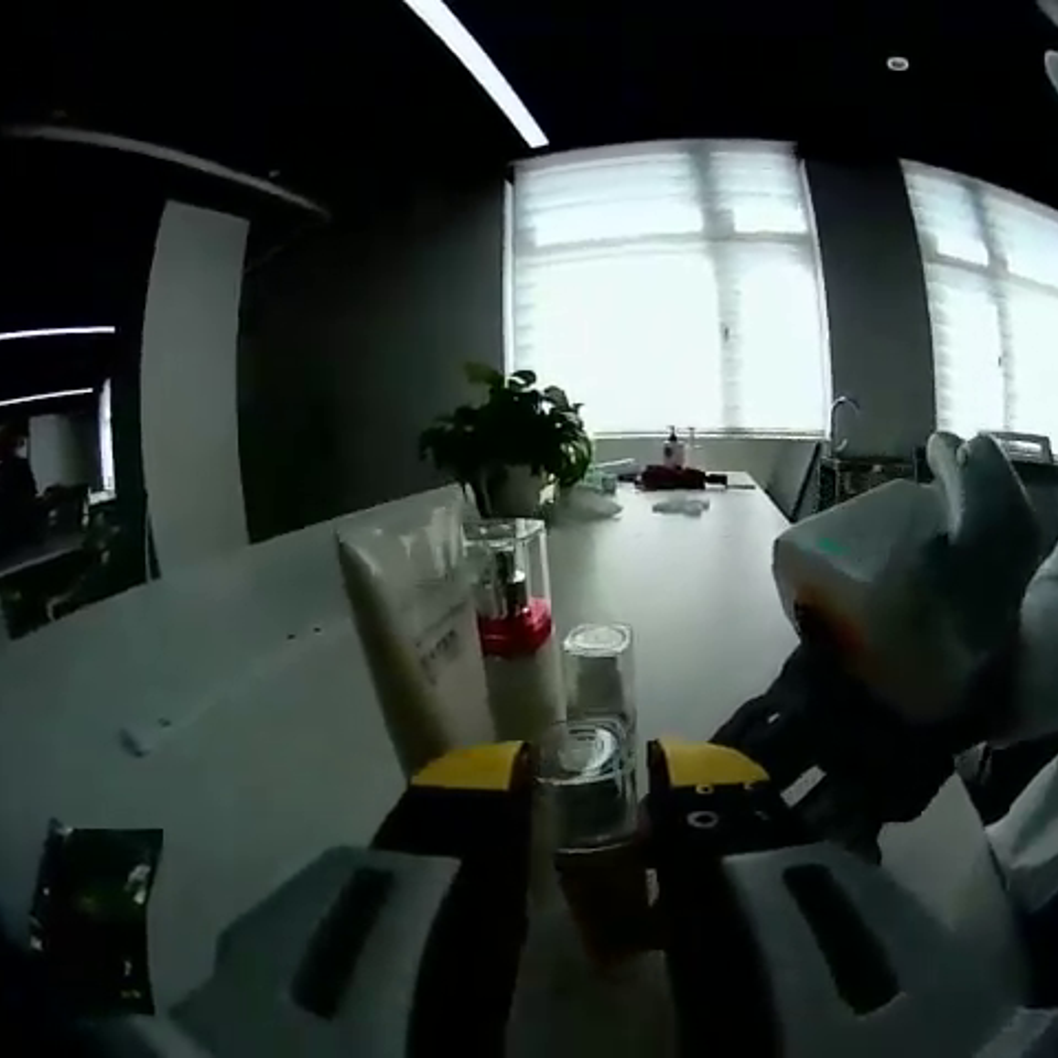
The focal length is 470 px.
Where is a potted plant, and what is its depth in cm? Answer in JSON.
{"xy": [510, 441], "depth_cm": 95.4}
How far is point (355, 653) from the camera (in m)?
0.409
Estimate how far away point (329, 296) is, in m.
2.494
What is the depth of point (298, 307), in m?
2.450
